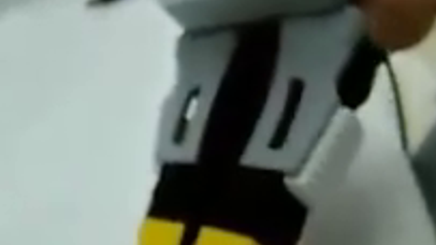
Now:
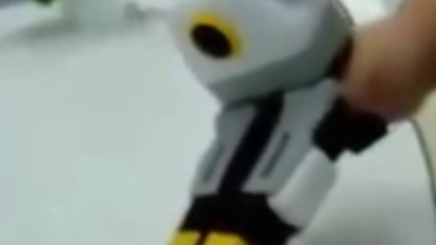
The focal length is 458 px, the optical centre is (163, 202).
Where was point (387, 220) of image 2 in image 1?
[358, 203]
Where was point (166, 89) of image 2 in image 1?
[56, 62]
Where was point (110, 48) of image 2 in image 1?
out of view
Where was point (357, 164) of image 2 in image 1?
hidden
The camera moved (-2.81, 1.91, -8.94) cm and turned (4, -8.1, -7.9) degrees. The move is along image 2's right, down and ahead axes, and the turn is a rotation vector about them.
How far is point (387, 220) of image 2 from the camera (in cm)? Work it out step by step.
In image 1: (358, 203)
Lens distortion: too large to triangulate
Estimated depth ~ 29.4 cm
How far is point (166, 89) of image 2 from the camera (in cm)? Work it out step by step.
In image 1: (56, 62)
Lens distortion: too large to triangulate
Estimated depth ~ 52.5 cm
